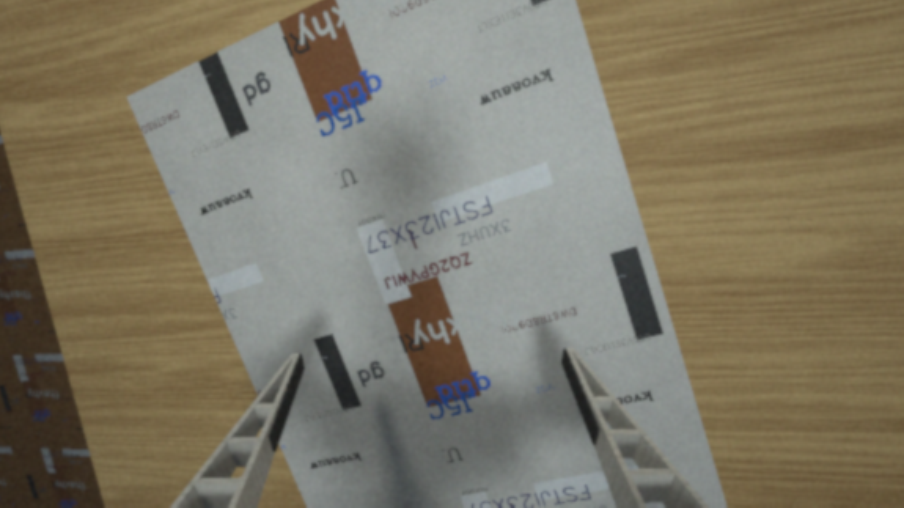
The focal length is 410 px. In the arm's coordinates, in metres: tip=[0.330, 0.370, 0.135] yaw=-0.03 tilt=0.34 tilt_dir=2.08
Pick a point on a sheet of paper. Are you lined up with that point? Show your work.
Sheet of paper: at (429, 236)
Where the gripper would land: (448, 311)
Offset right in the image ≈ -0.008 m
Offset up in the image ≈ 0.037 m
Image right, in the arm's axes = (cos(yaw), sin(yaw)) = (cos(-0.03), sin(-0.03)) = (1.000, -0.030)
Image up, in the arm's axes = (-sin(yaw), cos(yaw)) = (0.030, 1.000)
Move = offset right × image right + offset up × image up = -0.008 × (1.000, -0.030) + 0.037 × (0.030, 1.000) = (-0.007, 0.037) m
New position = tip + move = (0.330, 0.370) + (-0.007, 0.037) = (0.323, 0.407) m
Distance to move = √((-0.007)² + 0.037²) = 0.038 m
Lined up (within 0.02 m)? 0.038 ≥ 0.02, so no
